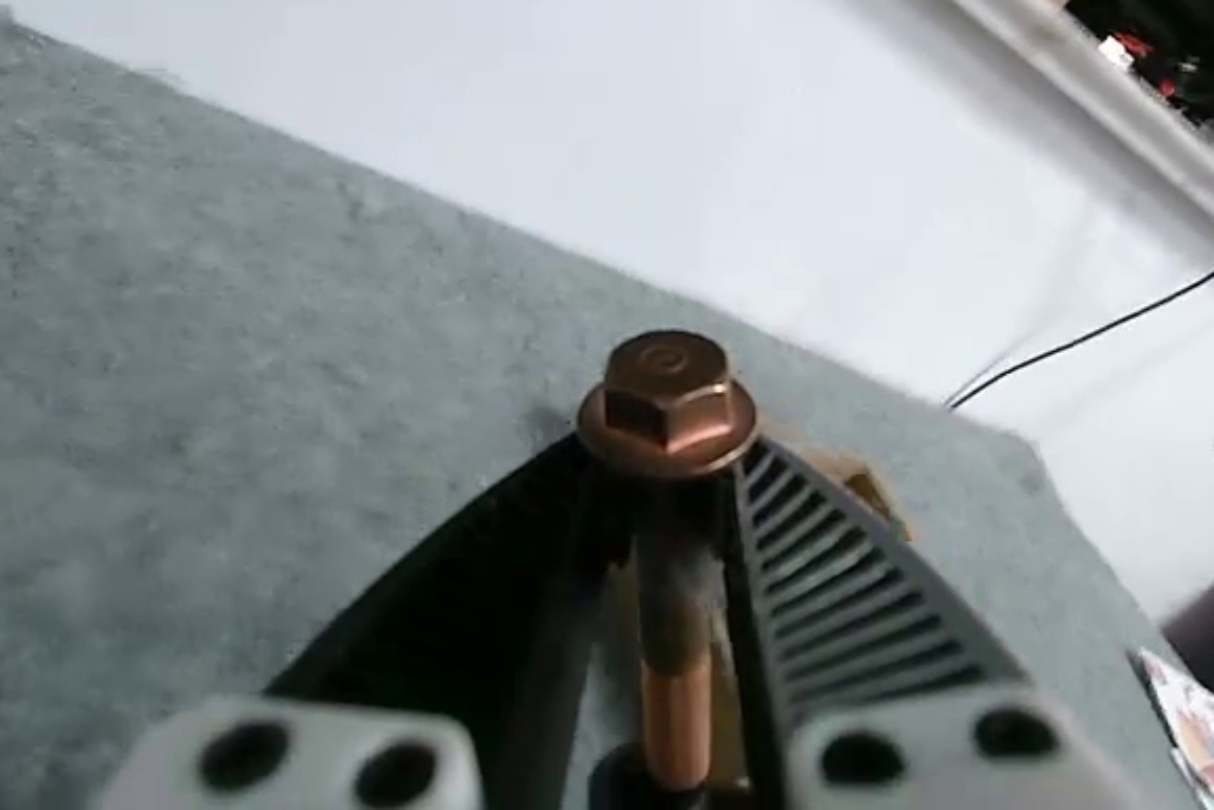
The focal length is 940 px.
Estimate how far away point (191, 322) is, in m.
0.333
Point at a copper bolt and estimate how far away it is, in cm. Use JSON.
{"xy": [667, 412], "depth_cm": 11.3}
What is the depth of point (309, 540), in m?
0.293
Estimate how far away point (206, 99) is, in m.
0.446
